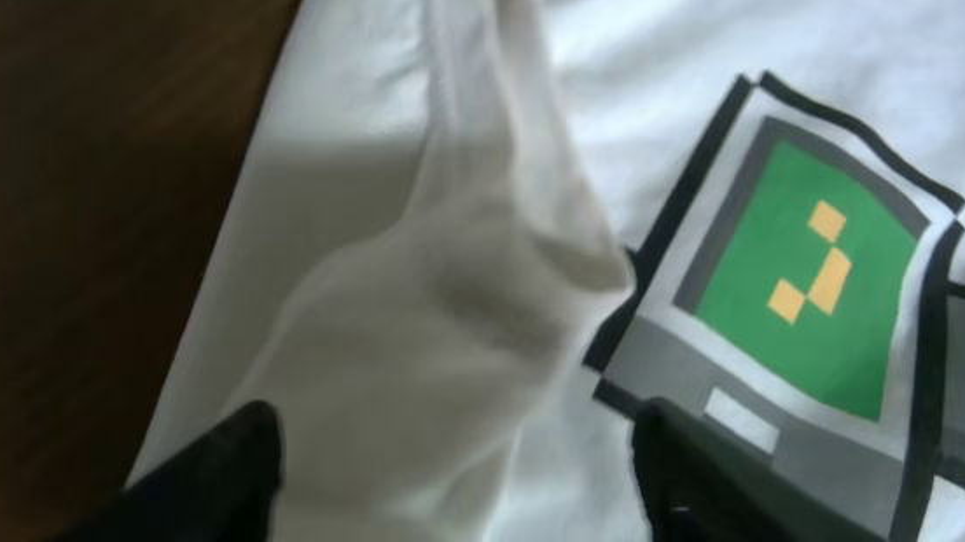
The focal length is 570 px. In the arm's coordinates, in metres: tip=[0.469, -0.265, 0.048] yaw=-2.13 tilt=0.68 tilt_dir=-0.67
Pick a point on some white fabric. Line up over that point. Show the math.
White fabric: pixel (857, 0)
Where the gripper would land: (437, 405)
Error right in the image ≈ 0.130 m
Error up in the image ≈ 0.123 m
Image right, in the arm's axes = (cos(yaw), sin(yaw)) = (cos(-2.13), sin(-2.13)) = (-0.531, -0.848)
Image up, in the arm's axes = (-sin(yaw), cos(yaw)) = (0.848, -0.531)
Move = error right * image right + error up * image up = 0.130 * (-0.531, -0.848) + 0.123 * (0.848, -0.531) = (0.035, -0.176) m
Target = tip + move = (0.469, -0.265) + (0.035, -0.176) = (0.504, -0.441) m
Distance to move = sqrt(0.035^2 + (-0.176)^2) = 0.179 m
Lined up before moving (within 0.02 m)? 0.179 >= 0.02, so no
